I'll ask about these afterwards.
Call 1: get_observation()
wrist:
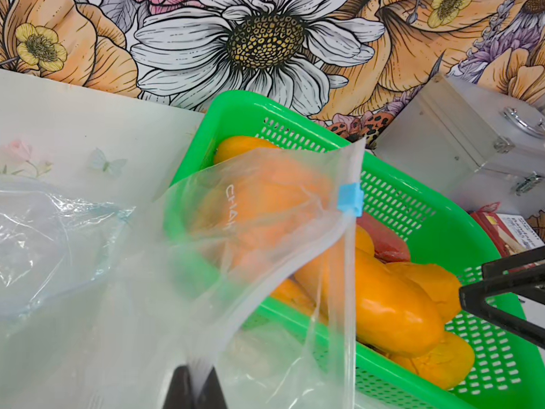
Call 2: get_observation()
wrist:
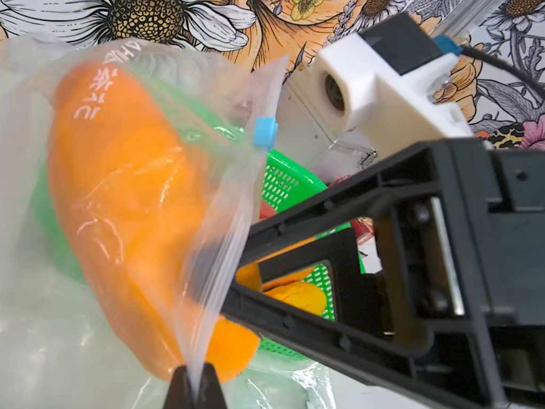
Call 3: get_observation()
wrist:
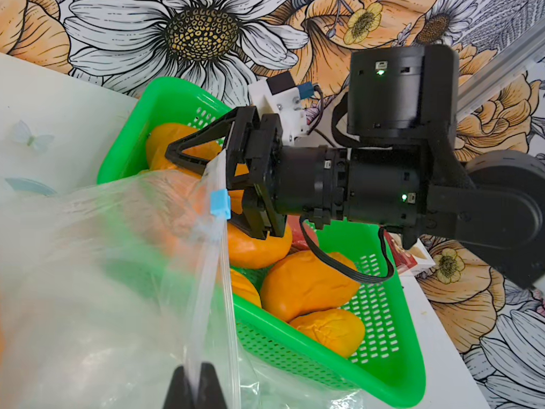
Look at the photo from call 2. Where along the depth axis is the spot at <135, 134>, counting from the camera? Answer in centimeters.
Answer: 14.3
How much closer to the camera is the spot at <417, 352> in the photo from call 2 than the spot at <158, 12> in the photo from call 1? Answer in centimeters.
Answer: 29.3
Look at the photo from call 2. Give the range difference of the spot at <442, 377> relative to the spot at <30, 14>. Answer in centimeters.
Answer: -25.7
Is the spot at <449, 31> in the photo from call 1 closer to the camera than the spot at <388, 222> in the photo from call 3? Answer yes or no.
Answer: No.
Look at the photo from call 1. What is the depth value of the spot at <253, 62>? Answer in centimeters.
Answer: 50.2
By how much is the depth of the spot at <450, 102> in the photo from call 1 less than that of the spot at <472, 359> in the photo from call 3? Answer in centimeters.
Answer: 17.4
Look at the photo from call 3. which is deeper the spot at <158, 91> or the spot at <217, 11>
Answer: spot at <217, 11>
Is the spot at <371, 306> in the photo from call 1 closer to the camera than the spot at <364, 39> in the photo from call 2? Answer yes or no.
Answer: No.
